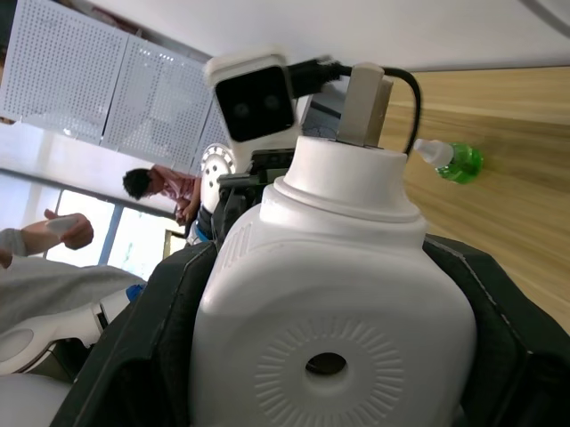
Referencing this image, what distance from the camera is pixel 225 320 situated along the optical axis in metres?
0.064

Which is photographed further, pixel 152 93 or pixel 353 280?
pixel 152 93

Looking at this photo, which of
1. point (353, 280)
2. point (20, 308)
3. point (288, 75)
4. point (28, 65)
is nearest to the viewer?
point (353, 280)

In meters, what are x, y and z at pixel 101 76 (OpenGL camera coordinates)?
(-0.675, 0.501, -1.261)

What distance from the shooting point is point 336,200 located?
0.225ft

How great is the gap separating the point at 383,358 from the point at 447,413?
1.9cm

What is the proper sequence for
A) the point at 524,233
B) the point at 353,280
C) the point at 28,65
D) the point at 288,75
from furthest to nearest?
the point at 28,65, the point at 524,233, the point at 288,75, the point at 353,280

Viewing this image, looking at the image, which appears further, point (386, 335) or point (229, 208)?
point (229, 208)

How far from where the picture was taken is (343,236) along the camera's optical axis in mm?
67

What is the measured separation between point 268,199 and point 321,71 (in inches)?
5.77

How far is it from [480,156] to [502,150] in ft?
0.076

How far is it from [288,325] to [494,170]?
0.383m

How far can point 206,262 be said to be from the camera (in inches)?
3.20

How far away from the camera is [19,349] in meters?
0.308

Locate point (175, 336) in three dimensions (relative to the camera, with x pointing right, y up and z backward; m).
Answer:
(-0.020, -0.023, -0.064)

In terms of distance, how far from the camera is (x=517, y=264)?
322 millimetres

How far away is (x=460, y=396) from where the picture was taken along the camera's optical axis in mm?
71

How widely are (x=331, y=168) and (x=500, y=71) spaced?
1.412 feet

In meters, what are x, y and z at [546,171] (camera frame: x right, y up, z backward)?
(0.243, 0.039, -0.321)

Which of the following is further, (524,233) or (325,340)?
(524,233)

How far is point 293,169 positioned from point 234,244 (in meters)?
0.021

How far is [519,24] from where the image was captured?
0.298 meters

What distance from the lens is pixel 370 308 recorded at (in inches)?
2.57
